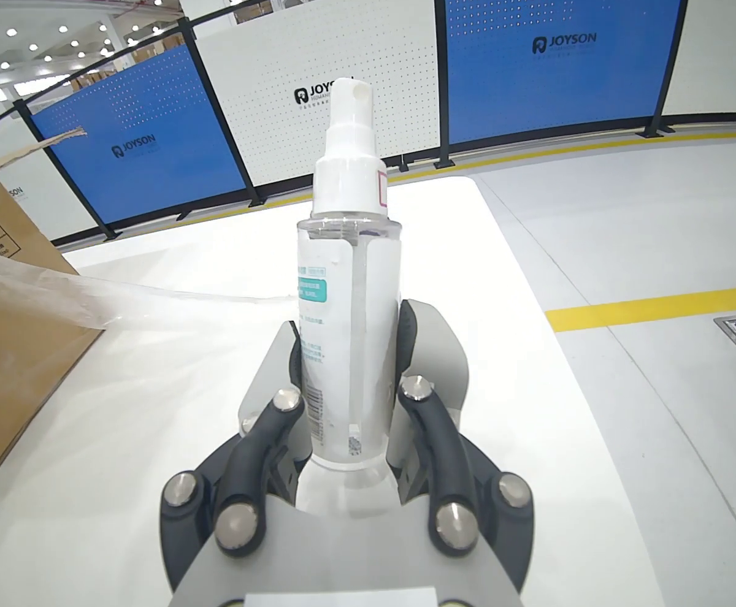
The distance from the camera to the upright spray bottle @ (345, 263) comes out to 95 mm.
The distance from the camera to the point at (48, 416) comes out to 218 mm.
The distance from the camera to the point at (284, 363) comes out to 100 mm.
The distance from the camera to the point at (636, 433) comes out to 679 mm.
